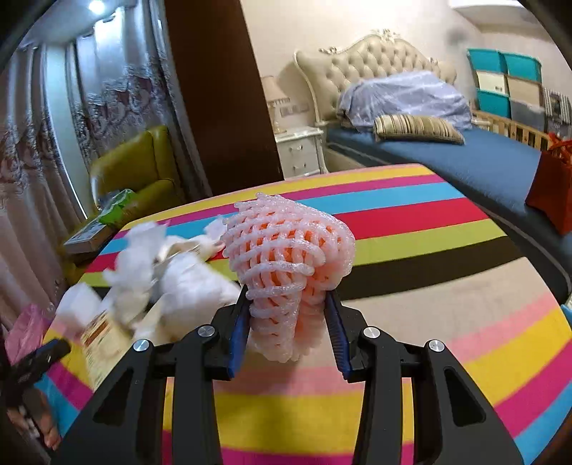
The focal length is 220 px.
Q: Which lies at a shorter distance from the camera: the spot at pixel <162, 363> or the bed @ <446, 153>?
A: The spot at pixel <162, 363>.
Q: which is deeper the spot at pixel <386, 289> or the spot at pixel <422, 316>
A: The spot at pixel <386, 289>.
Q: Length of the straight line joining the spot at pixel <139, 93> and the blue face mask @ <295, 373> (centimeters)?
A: Not in view.
